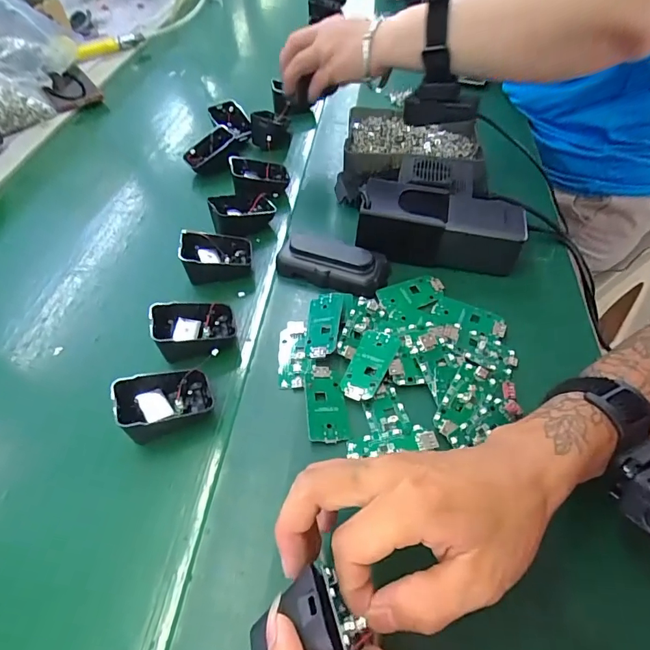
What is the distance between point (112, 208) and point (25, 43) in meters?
0.322

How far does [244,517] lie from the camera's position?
297 mm

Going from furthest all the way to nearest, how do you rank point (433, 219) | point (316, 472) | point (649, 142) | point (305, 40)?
point (649, 142) → point (305, 40) → point (433, 219) → point (316, 472)

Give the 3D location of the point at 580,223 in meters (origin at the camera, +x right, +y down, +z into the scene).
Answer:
(0.385, -0.153, 0.672)

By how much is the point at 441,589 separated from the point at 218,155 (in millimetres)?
538

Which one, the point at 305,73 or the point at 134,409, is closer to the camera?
the point at 134,409

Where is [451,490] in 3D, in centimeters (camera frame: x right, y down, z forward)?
(5.9, 7.8, 21.0)

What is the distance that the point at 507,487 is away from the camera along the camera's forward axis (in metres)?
0.222

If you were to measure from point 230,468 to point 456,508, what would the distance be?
176 millimetres

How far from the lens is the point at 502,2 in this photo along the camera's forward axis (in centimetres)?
40.3

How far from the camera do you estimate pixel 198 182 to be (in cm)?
58.3

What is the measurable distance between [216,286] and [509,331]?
28.3cm

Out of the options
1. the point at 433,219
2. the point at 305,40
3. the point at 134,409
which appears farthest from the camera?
the point at 305,40

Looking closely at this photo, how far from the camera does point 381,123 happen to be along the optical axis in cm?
57.5

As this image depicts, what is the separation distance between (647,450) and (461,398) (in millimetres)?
117

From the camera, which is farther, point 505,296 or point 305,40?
point 305,40

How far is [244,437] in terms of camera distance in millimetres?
338

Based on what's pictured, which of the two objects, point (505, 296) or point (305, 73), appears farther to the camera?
point (305, 73)

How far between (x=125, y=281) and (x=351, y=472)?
0.351 metres

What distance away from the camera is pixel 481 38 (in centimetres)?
42.7

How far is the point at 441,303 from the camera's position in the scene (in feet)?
1.354

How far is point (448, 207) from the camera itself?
0.430 metres

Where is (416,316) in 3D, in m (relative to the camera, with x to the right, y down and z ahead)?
(0.082, -0.008, 0.402)
